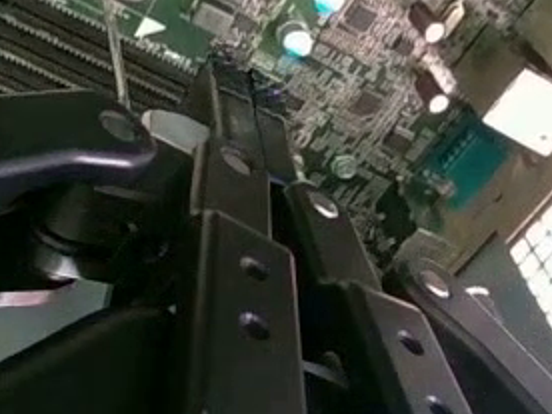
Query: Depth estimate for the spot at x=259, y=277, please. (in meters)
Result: 0.094
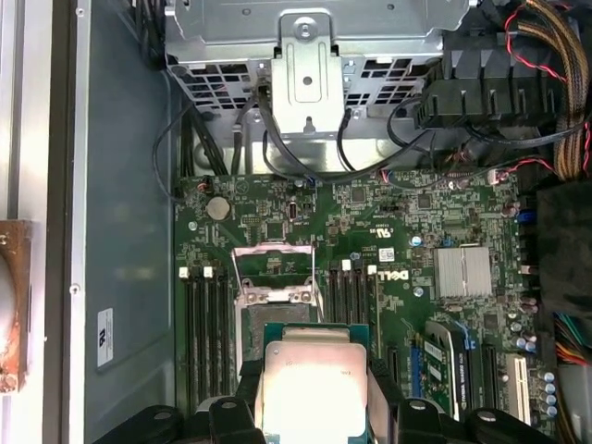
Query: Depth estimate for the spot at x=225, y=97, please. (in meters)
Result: 0.312
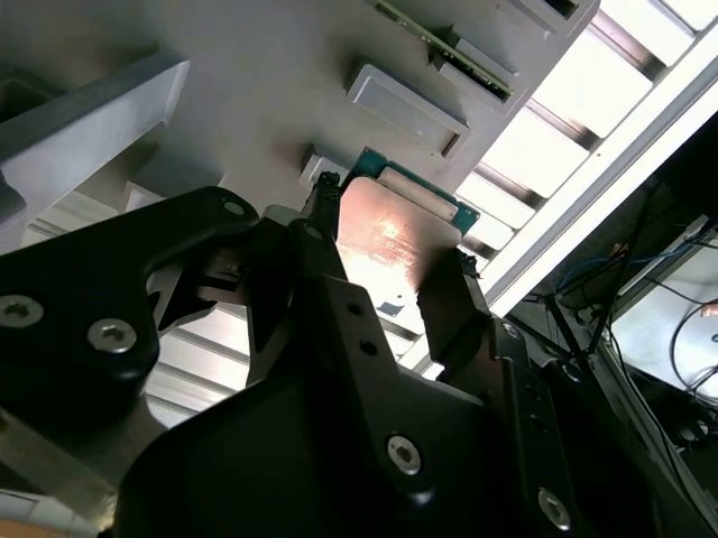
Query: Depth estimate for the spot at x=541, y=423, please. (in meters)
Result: 0.084
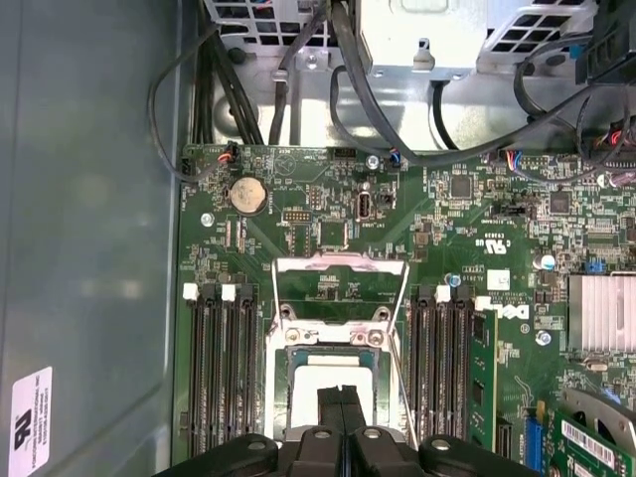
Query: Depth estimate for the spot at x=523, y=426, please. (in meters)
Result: 0.224
